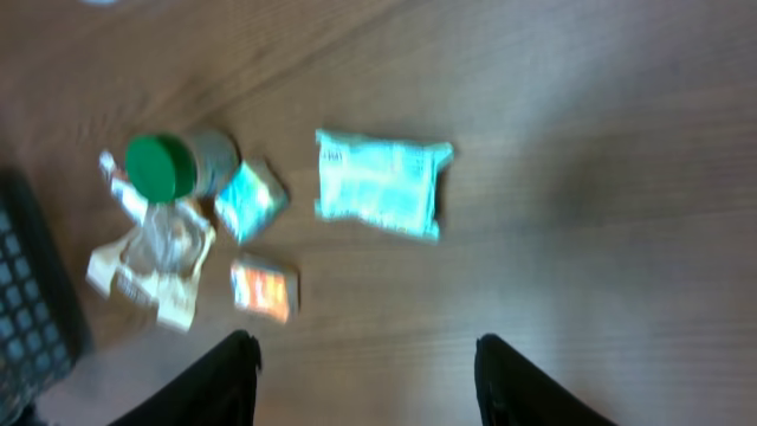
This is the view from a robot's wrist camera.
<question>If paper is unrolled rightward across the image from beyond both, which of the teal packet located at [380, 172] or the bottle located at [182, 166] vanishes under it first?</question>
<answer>the bottle</answer>
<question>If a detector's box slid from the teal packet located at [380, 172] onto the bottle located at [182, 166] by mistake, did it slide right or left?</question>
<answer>left</answer>
